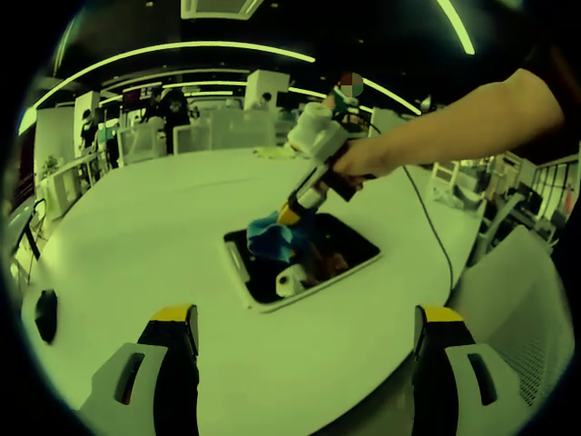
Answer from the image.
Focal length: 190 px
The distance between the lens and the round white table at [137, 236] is 0.268 meters.
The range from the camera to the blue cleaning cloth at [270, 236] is 0.302 meters.
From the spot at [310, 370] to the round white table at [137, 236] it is 0.361 meters.
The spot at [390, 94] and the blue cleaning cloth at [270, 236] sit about 5.870 meters from each other.
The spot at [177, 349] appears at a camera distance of 0.057 meters.
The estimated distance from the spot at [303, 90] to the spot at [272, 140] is 4.778 meters.
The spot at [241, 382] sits 0.123 meters from the camera.
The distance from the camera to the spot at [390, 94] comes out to 4.150 meters.
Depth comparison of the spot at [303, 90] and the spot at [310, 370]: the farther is the spot at [303, 90].
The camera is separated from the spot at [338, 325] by 0.194 meters.
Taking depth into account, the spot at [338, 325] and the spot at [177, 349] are 0.178 meters apart.
